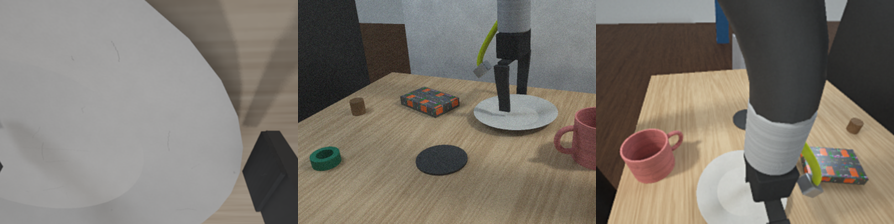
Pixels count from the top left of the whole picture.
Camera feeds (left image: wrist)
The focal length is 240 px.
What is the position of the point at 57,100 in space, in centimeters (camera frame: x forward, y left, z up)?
(8.9, 3.4, 0.4)

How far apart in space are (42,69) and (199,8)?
2.10 inches

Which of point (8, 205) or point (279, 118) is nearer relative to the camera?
point (279, 118)

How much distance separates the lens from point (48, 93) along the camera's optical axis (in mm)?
87

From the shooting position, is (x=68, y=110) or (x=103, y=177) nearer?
(x=68, y=110)

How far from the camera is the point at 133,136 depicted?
10.1 cm

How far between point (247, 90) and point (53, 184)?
0.106 m

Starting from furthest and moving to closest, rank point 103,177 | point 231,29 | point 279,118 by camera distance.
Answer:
point 103,177
point 279,118
point 231,29

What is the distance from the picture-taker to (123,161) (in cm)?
11.3

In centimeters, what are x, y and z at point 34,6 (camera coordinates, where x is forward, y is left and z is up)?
(5.8, 2.7, 2.5)

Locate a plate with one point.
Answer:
(95, 118)

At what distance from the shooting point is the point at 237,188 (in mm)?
134

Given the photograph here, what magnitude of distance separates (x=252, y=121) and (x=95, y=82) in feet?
0.213

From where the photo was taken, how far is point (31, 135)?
10.2 centimetres

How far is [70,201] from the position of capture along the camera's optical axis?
0.459 feet

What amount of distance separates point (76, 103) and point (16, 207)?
95mm

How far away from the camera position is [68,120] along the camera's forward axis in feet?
0.314

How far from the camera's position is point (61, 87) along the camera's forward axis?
8.5cm
